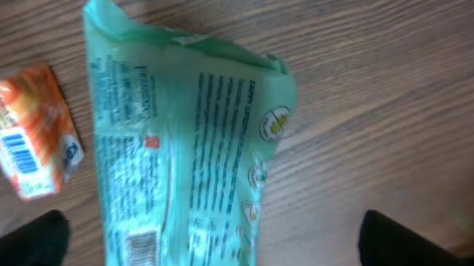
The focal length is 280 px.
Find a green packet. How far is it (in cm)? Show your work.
Location: (194, 99)
Opposite edges: (95, 129), (276, 143)
Apparent size = sqrt((276 - 95)^2 + (143 - 129)^2) = 182 px
True size: about 6.3 cm
Distance = focal length * true size / apparent size = 280 * 6.3 / 182 = 9.7 cm
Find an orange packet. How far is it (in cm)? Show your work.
Location: (16, 104)
Opposite edges: (4, 78), (54, 192)
Apparent size = sqrt((54 - 4)^2 + (192 - 78)^2) = 124 px
True size: about 7.3 cm
Distance = focal length * true size / apparent size = 280 * 7.3 / 124 = 16.5 cm
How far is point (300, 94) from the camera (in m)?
0.209
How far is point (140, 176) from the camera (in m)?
0.107
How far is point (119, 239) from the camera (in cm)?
12.2
